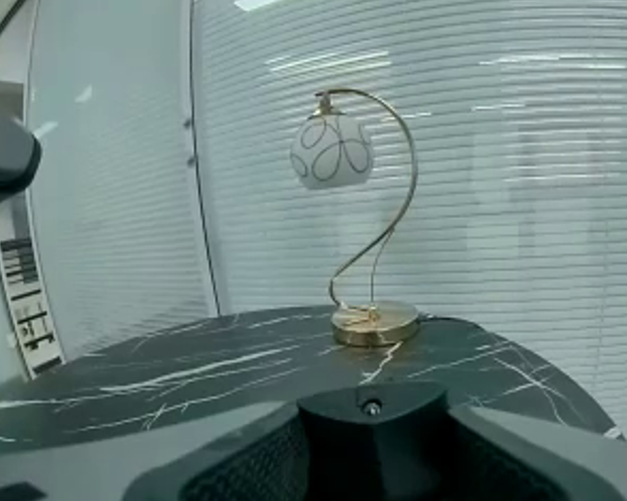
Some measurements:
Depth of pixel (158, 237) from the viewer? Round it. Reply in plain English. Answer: Judging by eye, pixel (158, 237) is 92 centimeters from the camera.
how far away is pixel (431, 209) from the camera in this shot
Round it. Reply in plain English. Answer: Pixel (431, 209) appears at a camera distance of 59 centimeters.
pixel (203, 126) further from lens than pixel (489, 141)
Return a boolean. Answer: True
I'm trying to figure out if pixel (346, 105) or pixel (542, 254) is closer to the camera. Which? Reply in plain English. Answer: In the depth comparison of pixel (346, 105) and pixel (542, 254), the closer one is pixel (542, 254).
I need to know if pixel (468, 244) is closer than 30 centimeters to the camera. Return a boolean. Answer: False
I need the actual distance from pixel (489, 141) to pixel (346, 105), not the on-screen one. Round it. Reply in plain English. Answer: Pixel (346, 105) lies at a distance from pixel (489, 141) of about 30 centimeters.
